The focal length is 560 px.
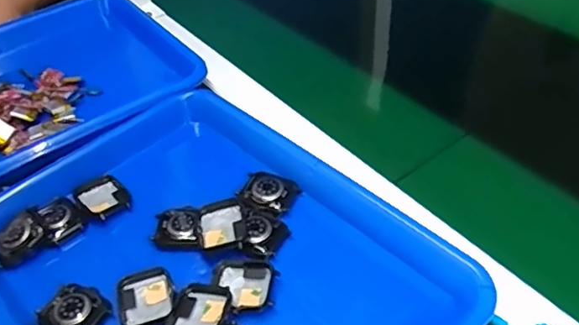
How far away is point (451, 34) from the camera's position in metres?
1.042

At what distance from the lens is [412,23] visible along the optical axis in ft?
3.387

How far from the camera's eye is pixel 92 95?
563 millimetres

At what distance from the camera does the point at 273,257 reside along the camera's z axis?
405mm

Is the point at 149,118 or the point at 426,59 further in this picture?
the point at 426,59

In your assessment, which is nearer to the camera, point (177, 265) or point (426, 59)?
point (177, 265)

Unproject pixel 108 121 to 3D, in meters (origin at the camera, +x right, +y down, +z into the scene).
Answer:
(-0.161, -0.037, 0.493)

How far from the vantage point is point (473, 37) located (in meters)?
1.040

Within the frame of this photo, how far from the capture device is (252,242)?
0.406m

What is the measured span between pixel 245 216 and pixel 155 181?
115 millimetres

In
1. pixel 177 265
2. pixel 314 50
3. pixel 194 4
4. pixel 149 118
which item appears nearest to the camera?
pixel 177 265

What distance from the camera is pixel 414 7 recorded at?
1014mm

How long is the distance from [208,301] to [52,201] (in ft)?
0.565

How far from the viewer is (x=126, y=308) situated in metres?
0.380

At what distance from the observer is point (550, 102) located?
3.500 feet

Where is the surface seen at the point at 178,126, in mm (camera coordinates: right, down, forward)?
(-103, -33, 511)

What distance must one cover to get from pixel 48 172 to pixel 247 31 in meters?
0.533

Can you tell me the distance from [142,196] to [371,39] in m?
0.652

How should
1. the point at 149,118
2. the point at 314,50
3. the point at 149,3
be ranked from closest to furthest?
1. the point at 149,118
2. the point at 149,3
3. the point at 314,50

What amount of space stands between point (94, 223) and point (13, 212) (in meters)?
0.064

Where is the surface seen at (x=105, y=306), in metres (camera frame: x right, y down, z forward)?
(-0.127, 0.099, 0.381)

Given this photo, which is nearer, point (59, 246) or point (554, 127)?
point (59, 246)

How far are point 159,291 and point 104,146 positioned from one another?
0.506 ft
